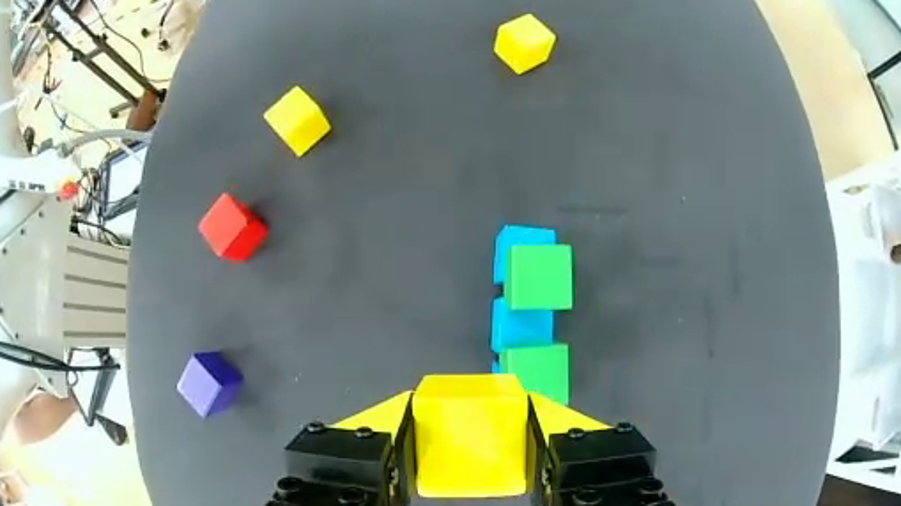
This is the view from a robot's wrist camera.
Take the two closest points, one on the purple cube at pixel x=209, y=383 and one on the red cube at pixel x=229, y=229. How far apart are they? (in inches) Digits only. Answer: 2.5
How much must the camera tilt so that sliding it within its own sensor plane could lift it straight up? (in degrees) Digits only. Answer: 81
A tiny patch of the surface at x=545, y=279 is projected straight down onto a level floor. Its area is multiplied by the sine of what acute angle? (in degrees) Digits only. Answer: 89
